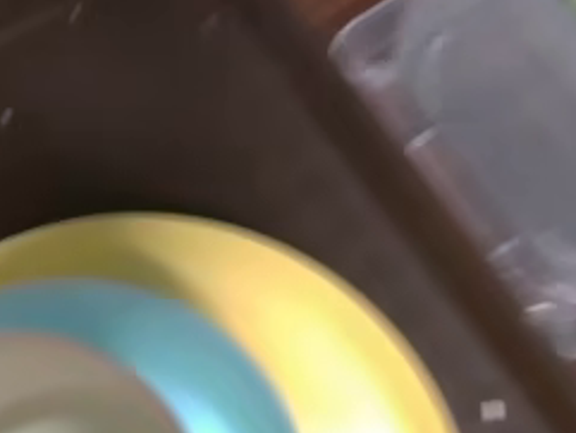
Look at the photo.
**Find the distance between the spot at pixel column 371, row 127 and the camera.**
That's 26.0 centimeters.

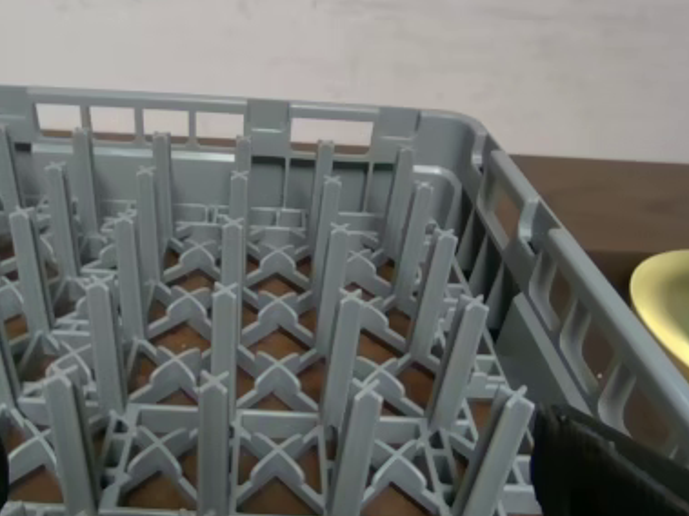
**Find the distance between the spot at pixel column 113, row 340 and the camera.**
That's 25.2 centimeters.

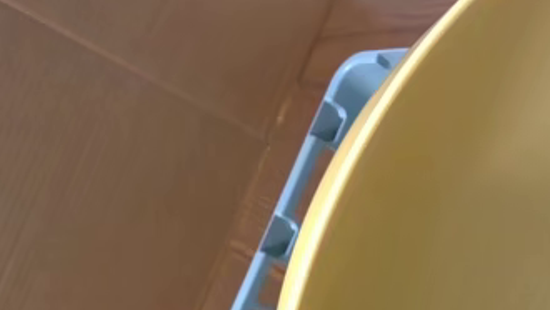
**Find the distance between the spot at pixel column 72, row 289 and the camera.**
That's 54.6 centimeters.

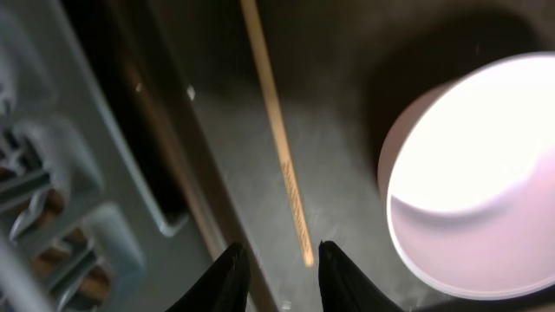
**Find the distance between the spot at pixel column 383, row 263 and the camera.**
That's 19.2 centimeters.

